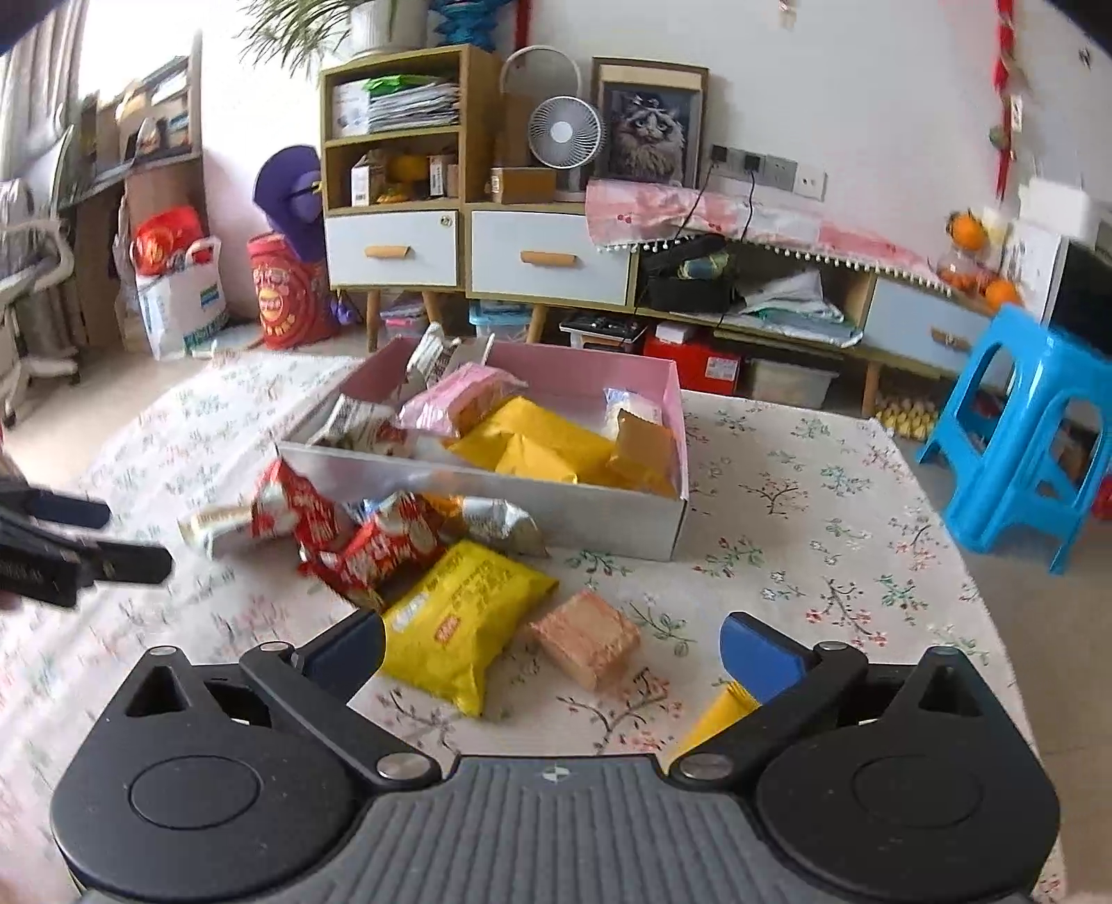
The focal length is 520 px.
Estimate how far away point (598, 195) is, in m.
1.001
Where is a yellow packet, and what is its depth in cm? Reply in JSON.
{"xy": [463, 623], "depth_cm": 22.4}
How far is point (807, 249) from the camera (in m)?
0.941
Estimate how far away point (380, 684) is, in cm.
21.8
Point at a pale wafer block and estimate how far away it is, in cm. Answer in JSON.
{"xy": [588, 637], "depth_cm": 22.6}
